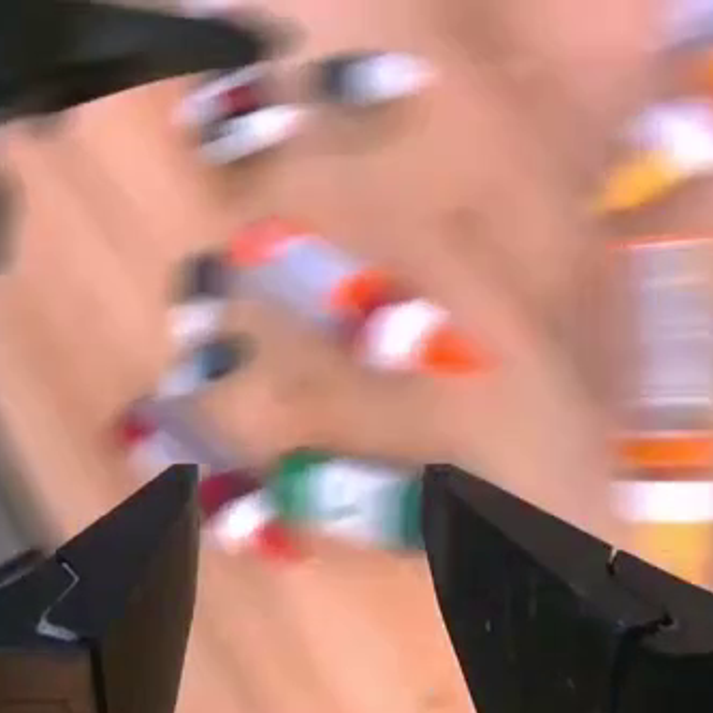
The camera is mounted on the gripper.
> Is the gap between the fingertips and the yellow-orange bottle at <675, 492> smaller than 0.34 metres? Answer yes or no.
Yes.
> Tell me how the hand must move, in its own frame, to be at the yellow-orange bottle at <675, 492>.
Right 0.143 metres; down 0.072 metres; forward 0.130 metres.
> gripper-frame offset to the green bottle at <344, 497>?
Right 0.026 metres; down 0.095 metres; forward 0.168 metres.
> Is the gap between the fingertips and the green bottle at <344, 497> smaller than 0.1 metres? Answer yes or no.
No.
